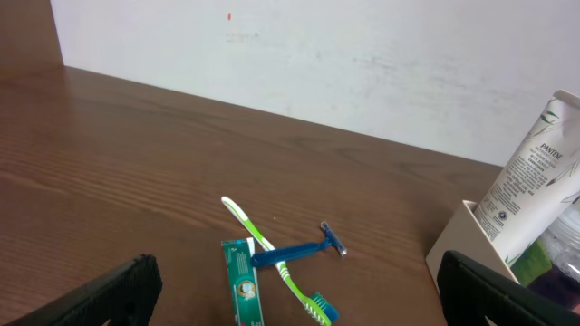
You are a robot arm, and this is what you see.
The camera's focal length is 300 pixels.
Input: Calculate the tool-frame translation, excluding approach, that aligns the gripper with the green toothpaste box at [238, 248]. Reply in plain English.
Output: The sideways and vertical offset from the gripper's axis to the green toothpaste box at [238, 248] is 5.3 cm left and 13.2 cm down.
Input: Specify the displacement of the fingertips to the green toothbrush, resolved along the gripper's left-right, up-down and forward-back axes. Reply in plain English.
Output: The green toothbrush is 2.3 cm right, 15.4 cm down and 10.5 cm forward.
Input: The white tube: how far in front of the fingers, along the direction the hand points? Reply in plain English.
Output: Estimated 13.7 cm.
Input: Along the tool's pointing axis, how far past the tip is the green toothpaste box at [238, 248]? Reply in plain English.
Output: 15.5 cm.
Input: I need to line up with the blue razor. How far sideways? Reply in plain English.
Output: About 2.4 cm left, I think.
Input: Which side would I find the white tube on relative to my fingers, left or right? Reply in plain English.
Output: From what I can see, right.
